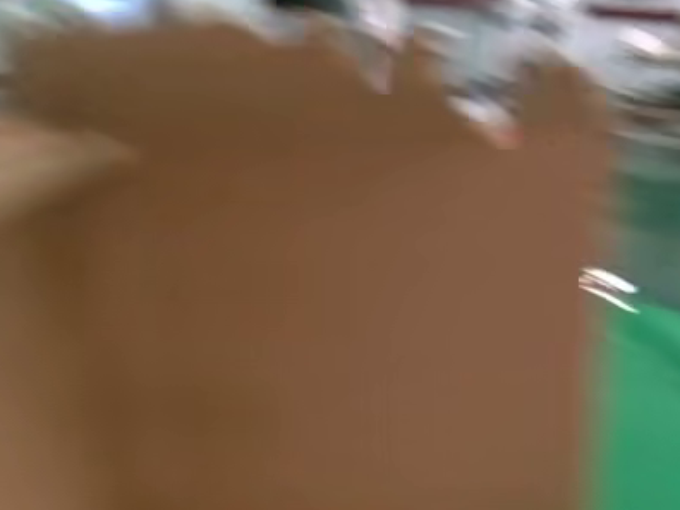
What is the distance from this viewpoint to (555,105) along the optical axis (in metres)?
0.302

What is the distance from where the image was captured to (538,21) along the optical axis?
3.747m

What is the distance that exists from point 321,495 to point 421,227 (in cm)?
17.3

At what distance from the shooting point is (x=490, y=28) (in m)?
3.904

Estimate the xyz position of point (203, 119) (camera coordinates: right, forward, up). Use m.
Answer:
(-0.065, 0.342, 0.065)

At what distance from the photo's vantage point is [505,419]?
356 millimetres

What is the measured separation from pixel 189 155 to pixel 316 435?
0.166 meters

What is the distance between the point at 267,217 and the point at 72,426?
0.149m

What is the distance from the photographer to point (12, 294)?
1.041 ft

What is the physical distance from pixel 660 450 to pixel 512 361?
22.6 centimetres

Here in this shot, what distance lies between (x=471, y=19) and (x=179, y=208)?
3.934 metres

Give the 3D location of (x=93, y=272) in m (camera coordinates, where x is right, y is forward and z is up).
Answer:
(-0.126, 0.363, -0.010)

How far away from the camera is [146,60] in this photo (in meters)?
0.337

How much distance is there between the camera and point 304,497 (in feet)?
1.290

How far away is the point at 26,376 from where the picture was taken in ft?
1.071

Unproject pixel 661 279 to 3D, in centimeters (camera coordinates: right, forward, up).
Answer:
(106.6, 212.9, -7.6)

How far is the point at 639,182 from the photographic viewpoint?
303.5cm

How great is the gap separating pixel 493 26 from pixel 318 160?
3871 mm
